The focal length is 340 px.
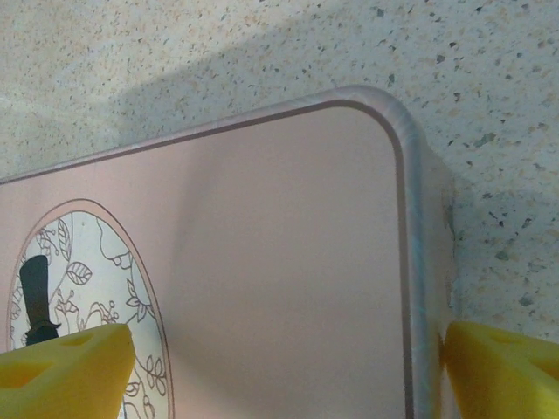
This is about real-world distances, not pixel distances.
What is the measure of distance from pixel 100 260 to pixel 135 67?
18.7 cm

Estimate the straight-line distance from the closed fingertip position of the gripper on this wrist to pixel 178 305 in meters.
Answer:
0.032

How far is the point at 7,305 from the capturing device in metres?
0.159

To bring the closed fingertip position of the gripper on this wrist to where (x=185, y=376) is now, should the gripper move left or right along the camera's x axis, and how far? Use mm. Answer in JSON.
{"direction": "left", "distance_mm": 28}

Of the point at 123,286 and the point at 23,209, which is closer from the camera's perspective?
the point at 123,286

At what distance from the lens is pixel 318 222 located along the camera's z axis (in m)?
0.078

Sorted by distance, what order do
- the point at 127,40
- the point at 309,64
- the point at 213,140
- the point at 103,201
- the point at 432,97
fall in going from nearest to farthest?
1. the point at 213,140
2. the point at 103,201
3. the point at 432,97
4. the point at 309,64
5. the point at 127,40

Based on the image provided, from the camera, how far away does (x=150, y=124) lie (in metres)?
0.239

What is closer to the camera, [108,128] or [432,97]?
[432,97]

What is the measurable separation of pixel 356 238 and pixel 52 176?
0.131 metres

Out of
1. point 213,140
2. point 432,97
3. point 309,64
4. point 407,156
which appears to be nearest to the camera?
point 407,156

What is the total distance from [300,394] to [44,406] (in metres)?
0.051

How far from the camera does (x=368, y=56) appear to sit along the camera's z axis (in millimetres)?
155

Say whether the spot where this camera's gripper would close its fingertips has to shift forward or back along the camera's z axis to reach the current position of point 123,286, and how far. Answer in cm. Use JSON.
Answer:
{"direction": "forward", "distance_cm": 1.8}

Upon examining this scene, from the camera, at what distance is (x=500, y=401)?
0.232ft

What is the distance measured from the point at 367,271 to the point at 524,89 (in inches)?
4.11

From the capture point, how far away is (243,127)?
9.1 cm

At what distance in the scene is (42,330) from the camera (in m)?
0.140

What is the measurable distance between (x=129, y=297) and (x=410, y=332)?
0.085 metres

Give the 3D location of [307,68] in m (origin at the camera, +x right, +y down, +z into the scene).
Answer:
(0.013, -0.073, 0.172)

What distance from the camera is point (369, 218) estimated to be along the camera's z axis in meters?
0.073

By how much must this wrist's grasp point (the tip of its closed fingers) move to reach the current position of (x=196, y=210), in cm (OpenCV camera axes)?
(-2.5, -3.5, 0.4)

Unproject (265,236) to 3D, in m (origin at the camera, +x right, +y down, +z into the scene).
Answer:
(-0.004, 0.006, 0.085)

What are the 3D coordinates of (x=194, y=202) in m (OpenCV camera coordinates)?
(-0.025, -0.003, 0.097)

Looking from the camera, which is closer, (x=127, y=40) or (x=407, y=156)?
(x=407, y=156)

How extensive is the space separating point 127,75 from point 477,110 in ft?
0.780

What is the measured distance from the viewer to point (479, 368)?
0.078 m
